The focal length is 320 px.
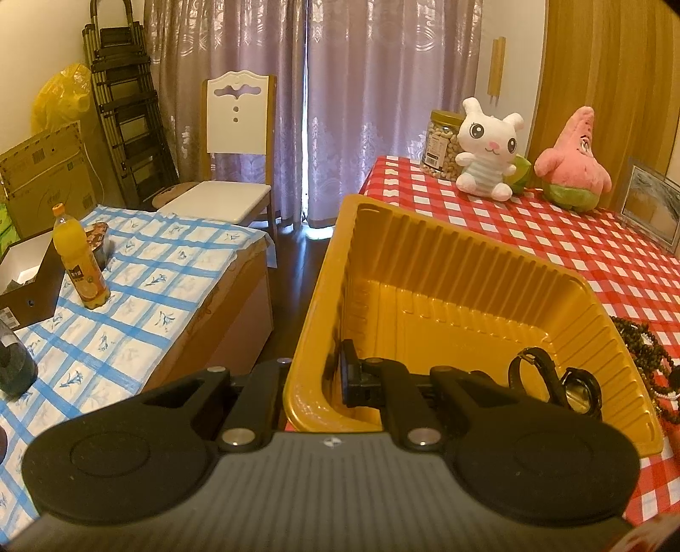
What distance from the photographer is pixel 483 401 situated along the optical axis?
2.95 inches

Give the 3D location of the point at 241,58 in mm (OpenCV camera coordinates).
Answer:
(-474, -1105, 1352)

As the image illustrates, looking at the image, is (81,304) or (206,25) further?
(206,25)

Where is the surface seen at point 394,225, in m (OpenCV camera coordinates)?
(0.050, -0.035, 0.252)

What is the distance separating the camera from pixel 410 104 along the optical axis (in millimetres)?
1360

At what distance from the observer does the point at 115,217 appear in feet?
3.286

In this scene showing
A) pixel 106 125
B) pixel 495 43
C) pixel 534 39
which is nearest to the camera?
pixel 534 39

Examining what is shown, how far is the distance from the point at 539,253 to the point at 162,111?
6.967 feet

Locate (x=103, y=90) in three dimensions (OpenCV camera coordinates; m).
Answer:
(-1.251, -0.980, 1.192)

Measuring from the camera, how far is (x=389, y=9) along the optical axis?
108.9 centimetres

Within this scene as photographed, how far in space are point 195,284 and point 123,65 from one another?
5.340ft

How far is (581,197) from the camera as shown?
0.520 meters

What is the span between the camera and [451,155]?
1.869 feet

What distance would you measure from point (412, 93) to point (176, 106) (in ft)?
4.518

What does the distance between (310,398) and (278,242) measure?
1.668 metres

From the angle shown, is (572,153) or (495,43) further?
(495,43)

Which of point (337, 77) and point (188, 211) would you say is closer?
point (188, 211)

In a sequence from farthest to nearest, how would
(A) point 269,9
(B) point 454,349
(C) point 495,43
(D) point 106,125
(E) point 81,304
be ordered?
(D) point 106,125, (A) point 269,9, (C) point 495,43, (E) point 81,304, (B) point 454,349

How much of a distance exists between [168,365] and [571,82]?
1096 mm

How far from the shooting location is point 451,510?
3.8cm

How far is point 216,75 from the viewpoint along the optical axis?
4.632 ft

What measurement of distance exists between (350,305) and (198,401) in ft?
0.588

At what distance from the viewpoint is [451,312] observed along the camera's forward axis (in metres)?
0.267
